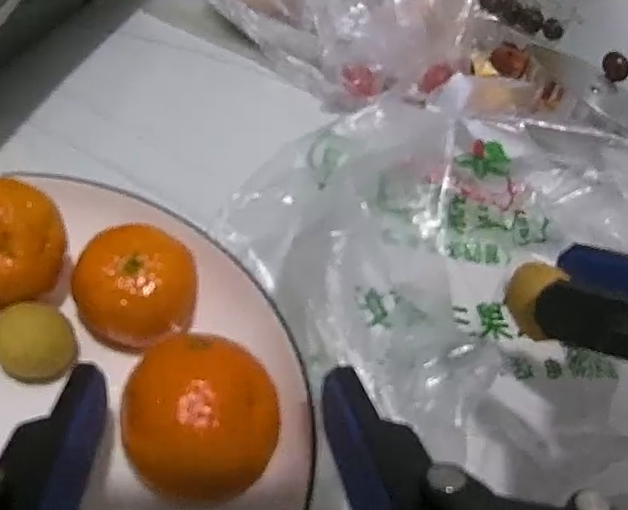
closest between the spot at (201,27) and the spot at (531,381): the spot at (531,381)
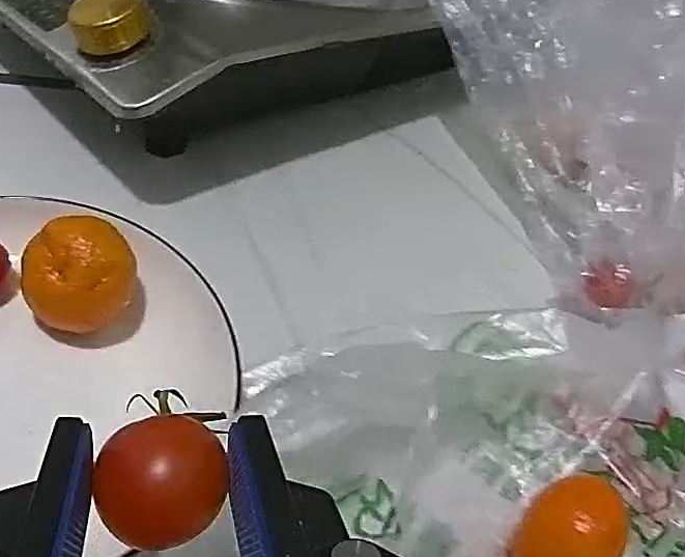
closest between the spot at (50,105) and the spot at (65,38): the spot at (65,38)
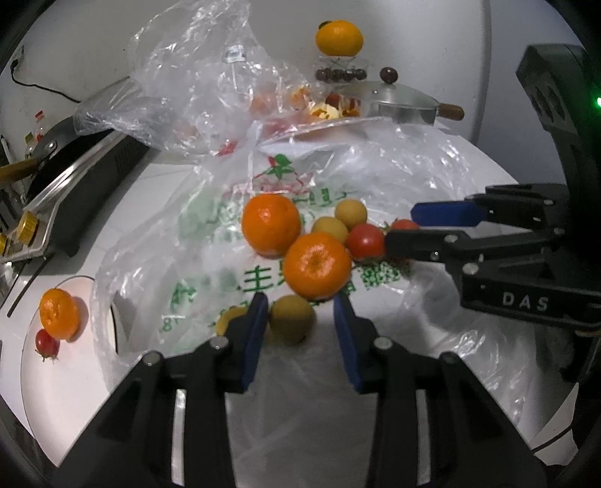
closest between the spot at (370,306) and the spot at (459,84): the spot at (370,306)
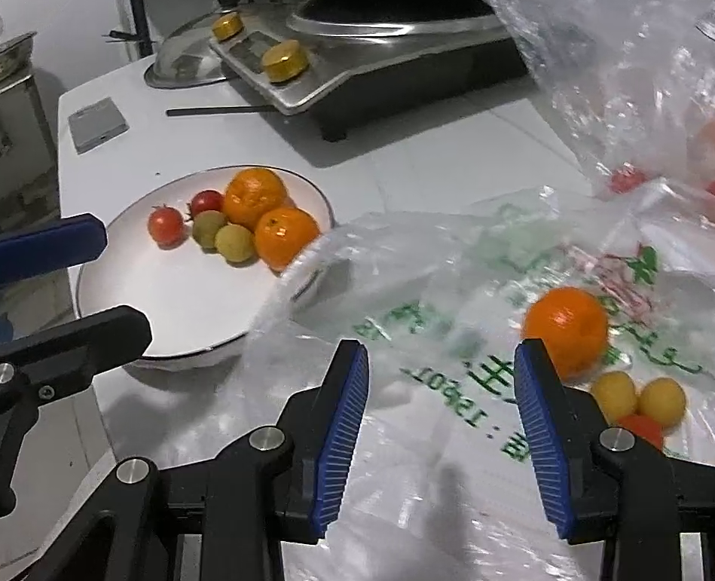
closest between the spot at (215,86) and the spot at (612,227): the spot at (612,227)
